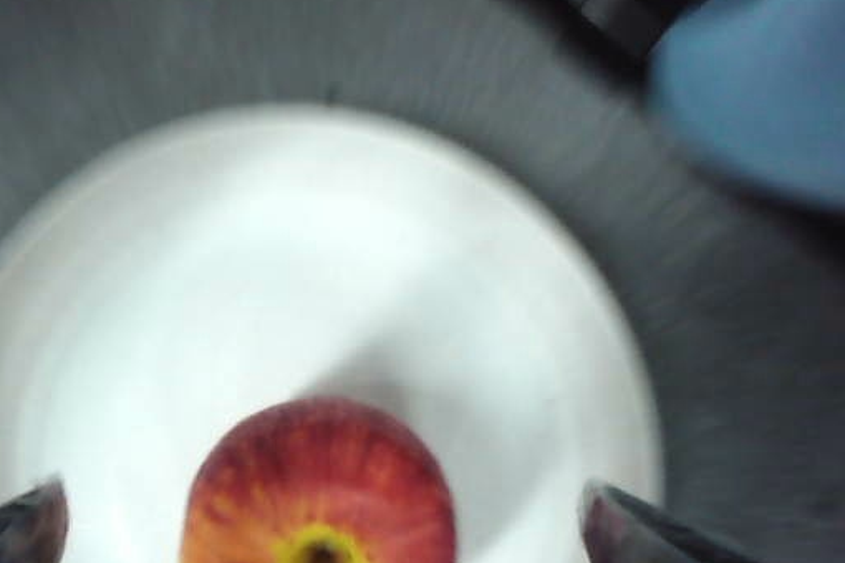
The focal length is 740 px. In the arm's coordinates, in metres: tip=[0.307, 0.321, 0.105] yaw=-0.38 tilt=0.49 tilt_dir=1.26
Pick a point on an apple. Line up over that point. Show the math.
Apple: at (318, 548)
Spot straight below the gripper: (332, 492)
Error right in the image: about -0.003 m
Error up in the image: about -0.013 m
Image right, in the arm's axes = (cos(yaw), sin(yaw)) = (cos(-0.38), sin(-0.38)) = (0.929, -0.371)
Image up, in the arm's axes = (-sin(yaw), cos(yaw)) = (0.371, 0.929)
Move = error right * image right + error up * image up = -0.003 * (0.929, -0.371) + (-0.013) * (0.371, 0.929) = (-0.008, -0.011) m
Goal = tip + move = (0.307, 0.321) + (-0.008, -0.011) = (0.299, 0.310) m
Distance to move = sqrt((-0.008)^2 + (-0.011)^2) = 0.014 m
Lined up to begin with (within 0.02 m)? 0.014 < 0.02, so yes
